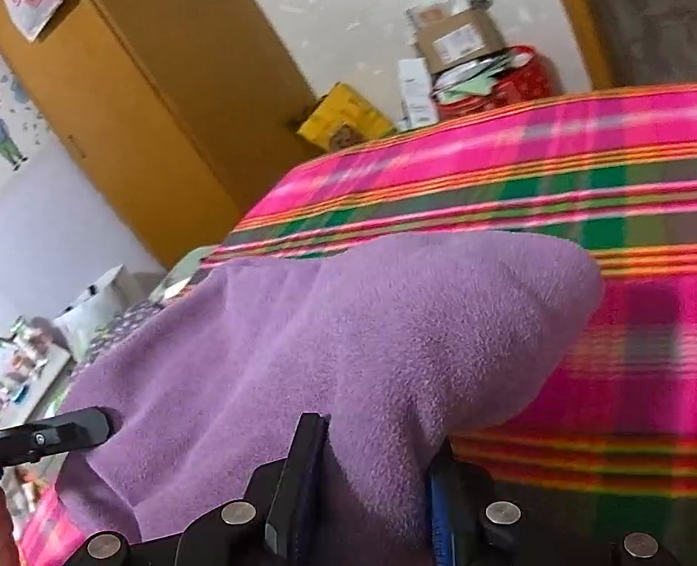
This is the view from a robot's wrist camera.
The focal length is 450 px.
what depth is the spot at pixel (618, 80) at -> The camera depth at the spot at pixel (618, 80) is 1110 mm.
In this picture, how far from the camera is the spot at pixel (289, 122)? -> Relative to the camera, the spot at pixel (289, 122) sits at a depth of 1511 mm.
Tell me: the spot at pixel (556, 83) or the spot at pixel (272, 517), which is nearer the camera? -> Checking the spot at pixel (556, 83) against the spot at pixel (272, 517), the one with less depth is the spot at pixel (272, 517).
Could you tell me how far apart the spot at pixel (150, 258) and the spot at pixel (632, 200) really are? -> distance from the spot at pixel (150, 258) to the spot at pixel (632, 200) is roughly 2007 mm
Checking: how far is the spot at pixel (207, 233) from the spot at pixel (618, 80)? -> Taking depth into account, the spot at pixel (207, 233) and the spot at pixel (618, 80) are 1417 mm apart.
